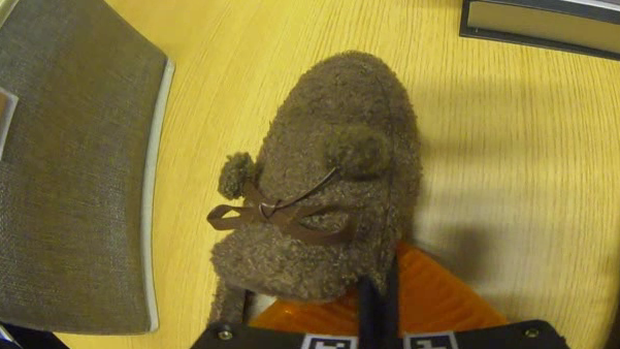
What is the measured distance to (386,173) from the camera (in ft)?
0.425

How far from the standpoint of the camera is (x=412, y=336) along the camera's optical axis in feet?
0.250

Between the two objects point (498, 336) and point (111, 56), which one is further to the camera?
point (111, 56)

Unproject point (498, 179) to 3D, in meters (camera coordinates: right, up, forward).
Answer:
(0.103, -0.007, 0.168)

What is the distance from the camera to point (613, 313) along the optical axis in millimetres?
120

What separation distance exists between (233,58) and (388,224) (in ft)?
0.688

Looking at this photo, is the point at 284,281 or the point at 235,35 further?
the point at 235,35

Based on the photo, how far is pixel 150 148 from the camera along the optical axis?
25.4 centimetres

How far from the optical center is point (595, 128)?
149mm

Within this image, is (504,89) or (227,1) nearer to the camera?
(504,89)

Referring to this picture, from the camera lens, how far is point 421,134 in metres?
0.191

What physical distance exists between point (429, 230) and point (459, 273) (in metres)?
0.032

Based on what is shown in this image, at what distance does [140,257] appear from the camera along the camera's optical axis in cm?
23.3

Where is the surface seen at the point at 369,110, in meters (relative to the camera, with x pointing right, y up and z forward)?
(0.025, 0.030, 0.137)

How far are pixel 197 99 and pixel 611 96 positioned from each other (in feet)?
1.007

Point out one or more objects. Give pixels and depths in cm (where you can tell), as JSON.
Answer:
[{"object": "box", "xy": [43, 161]}, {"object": "wooden table", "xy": [537, 141], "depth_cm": 16.3}, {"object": "shoe", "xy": [322, 182], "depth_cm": 12.8}]

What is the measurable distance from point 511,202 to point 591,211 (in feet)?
0.167

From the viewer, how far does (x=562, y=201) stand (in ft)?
0.493
